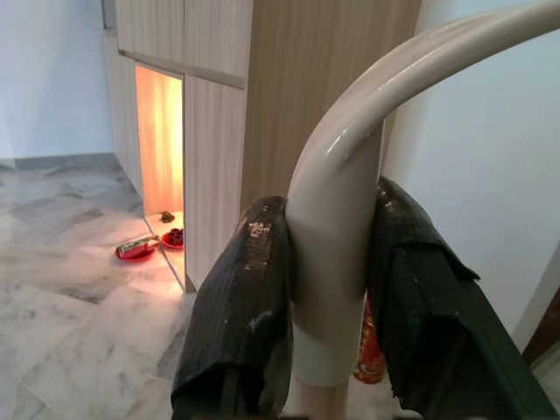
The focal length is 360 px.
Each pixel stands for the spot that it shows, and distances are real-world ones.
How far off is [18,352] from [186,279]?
1.564 feet

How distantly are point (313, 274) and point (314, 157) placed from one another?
0.089ft

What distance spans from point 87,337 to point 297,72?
3.007 ft

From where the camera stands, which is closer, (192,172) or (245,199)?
(245,199)

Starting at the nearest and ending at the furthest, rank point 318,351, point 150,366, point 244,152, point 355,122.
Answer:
point 355,122
point 318,351
point 244,152
point 150,366

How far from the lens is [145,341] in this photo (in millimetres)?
1002

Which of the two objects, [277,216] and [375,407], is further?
[375,407]

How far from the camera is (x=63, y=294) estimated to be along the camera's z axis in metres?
1.149

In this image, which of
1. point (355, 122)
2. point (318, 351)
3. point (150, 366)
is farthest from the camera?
point (150, 366)

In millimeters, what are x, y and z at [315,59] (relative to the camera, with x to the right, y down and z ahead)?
(68, -270, 654)

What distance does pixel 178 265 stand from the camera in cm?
132.7

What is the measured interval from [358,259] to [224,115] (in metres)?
0.747

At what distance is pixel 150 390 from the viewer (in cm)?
86.8

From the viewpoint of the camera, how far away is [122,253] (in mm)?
1327

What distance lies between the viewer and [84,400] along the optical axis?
2.739 feet

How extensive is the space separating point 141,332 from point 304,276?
109.7 cm

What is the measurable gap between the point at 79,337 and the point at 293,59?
37.09 inches

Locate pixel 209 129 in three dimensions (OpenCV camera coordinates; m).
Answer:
(-0.170, -0.186, 0.863)

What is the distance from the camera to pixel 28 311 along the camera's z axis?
3.504ft

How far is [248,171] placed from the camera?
702mm

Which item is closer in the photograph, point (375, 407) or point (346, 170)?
point (346, 170)

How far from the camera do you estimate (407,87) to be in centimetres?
6.1

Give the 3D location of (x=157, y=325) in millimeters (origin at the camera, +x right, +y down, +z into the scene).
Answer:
(-367, 364, 1065)
